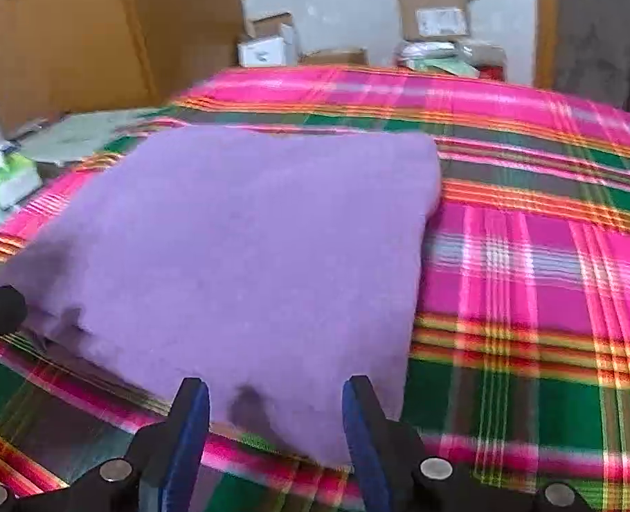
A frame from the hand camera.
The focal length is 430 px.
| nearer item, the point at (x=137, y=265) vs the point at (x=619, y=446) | The point at (x=619, y=446). |
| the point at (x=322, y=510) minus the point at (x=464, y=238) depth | -11.3 centimetres. |
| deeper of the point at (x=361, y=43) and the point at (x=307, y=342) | The point at (x=361, y=43). |
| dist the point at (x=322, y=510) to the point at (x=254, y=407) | 4.9 centimetres. |
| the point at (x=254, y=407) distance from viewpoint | 14.7 centimetres. |
